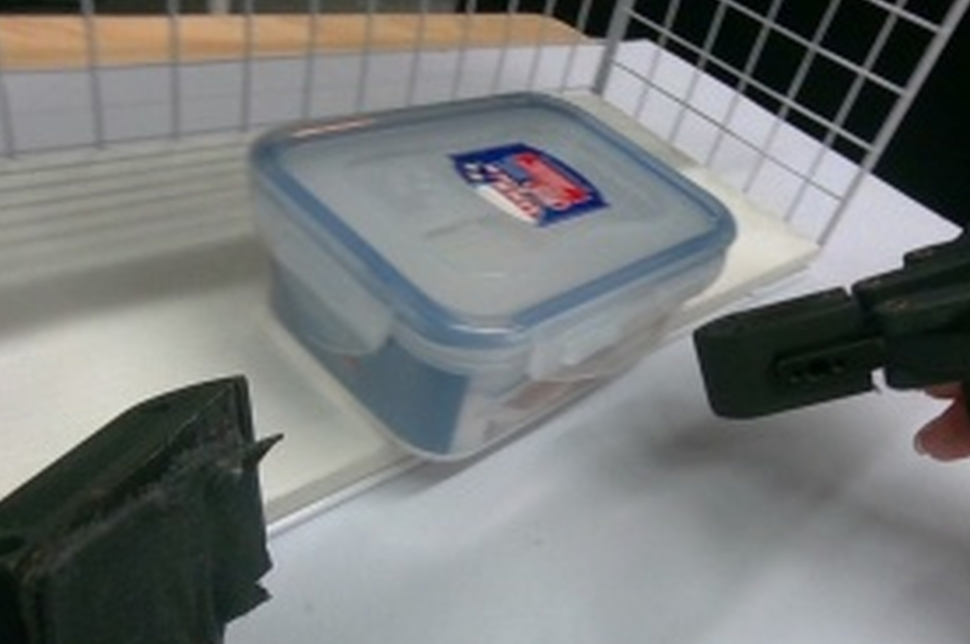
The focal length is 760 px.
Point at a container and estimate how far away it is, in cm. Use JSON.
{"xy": [488, 257], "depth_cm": 18.3}
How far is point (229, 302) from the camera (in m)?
0.218
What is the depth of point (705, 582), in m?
0.212
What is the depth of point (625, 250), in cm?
20.1
